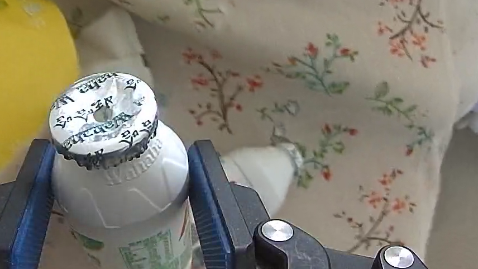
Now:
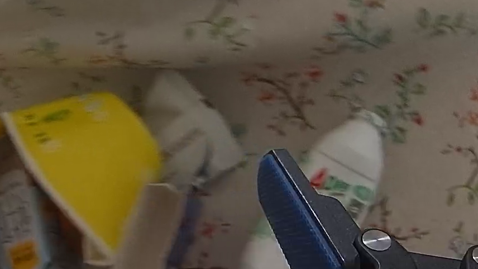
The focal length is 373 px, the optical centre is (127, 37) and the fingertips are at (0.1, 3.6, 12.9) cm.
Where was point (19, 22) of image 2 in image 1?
out of view
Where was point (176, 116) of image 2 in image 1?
[109, 57]
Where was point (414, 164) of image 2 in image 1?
[306, 212]
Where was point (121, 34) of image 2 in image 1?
out of view
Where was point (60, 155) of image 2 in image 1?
out of view
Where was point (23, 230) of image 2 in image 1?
out of view
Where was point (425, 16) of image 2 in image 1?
[384, 90]
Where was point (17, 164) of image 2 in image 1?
out of view
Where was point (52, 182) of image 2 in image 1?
out of view
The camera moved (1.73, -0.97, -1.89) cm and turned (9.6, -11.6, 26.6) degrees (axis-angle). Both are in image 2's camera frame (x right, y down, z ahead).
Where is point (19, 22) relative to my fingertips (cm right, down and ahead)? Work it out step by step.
In image 1: out of view, so can't triangulate
Estimated depth ≈ 27.0 cm
Right of the camera ≈ -8.1 cm
Down from the camera ≈ -1.1 cm
Offset = (right, down, depth) − fingertips = (-8.1, -1.1, 27.0) − (0.1, 3.6, 12.9) = (-8.2, -4.7, 14.1) cm
Between the fingers? no
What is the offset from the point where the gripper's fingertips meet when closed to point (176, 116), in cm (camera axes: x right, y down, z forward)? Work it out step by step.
In image 1: (109, 57)
Lens distortion: small
Corrected for the turn = (109, 57) rotated by (-9.6, 11.6, -26.6) degrees = (209, 108)
Shift in x = 209 − 176 = 33 px
Pixels from centre = 209 − 127 = 82 px
Depth = (focal length × move right − pixels from centre × move ahead) ÷ shift = (373 × 1.73 − 82 × (-1.89)) ÷ 33 = (645.29 − (-154.98)) ÷ 33 = 800.27 ÷ 33 = 24.3 cm
Right of the camera = (x − centre x) × depth ÷ focal length = (176 − 127) × 24.3 ÷ 373 = 3.2 cm
Down from the camera = (y − centre y) × depth ÷ focal length = (116 − 37) × 24.3 ÷ 373 = 5.1 cm
Offset = (right, down, depth) − fingertips = (3.2, 5.1, 24.3) − (0.1, 3.6, 12.9) = (3.1, 1.5, 11.4) cm
Between the fingers? no
